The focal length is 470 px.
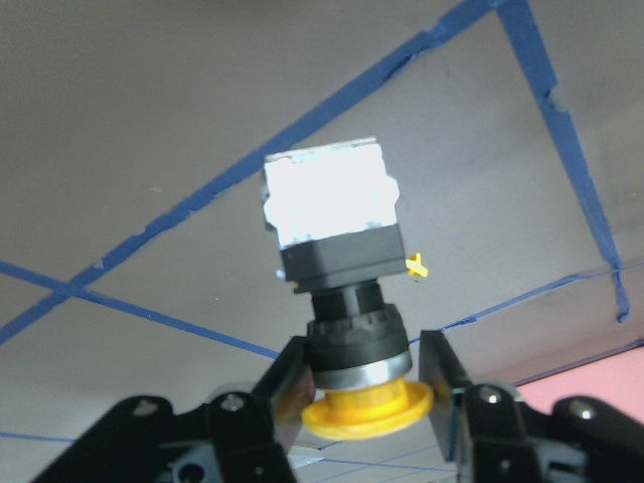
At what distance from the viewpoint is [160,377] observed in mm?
353

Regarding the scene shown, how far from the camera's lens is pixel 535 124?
0.668 feet

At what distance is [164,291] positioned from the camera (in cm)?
26.1

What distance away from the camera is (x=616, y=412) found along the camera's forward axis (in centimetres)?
10.2

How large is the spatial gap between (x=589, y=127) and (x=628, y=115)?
17 millimetres

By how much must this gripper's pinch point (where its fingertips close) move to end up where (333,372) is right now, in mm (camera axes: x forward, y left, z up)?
(-33, 11, 3)

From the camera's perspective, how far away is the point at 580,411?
3.97 inches

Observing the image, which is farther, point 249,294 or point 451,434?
point 249,294

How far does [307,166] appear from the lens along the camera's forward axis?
5.12 inches

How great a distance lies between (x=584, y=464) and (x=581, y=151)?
0.17 metres

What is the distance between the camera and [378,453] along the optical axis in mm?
723

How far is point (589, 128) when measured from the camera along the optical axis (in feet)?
0.69

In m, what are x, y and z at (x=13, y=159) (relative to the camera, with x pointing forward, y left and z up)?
(0.173, 0.117, 0.030)

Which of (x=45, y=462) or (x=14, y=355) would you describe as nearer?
(x=14, y=355)

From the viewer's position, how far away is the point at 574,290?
1.164 ft

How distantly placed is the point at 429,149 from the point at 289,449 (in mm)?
152

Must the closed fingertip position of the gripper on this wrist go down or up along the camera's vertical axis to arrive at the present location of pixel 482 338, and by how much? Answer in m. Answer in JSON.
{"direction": "down", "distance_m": 0.046}

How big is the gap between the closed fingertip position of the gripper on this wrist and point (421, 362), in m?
0.02

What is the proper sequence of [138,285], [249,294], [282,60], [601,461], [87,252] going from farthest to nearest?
[249,294] > [138,285] > [87,252] > [282,60] > [601,461]

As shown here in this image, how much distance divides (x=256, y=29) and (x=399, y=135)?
74 millimetres

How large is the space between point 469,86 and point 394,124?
31 millimetres

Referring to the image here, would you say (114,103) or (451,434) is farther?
(114,103)

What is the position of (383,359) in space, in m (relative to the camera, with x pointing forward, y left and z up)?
(0.125, -0.014, -0.032)

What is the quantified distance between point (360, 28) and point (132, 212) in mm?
124

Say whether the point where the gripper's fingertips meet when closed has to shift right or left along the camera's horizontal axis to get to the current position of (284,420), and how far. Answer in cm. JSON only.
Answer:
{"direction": "left", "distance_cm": 2.1}

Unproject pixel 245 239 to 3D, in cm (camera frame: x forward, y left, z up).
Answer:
(23.5, 4.2, 0.0)

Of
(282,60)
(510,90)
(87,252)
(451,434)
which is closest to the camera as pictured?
(451,434)
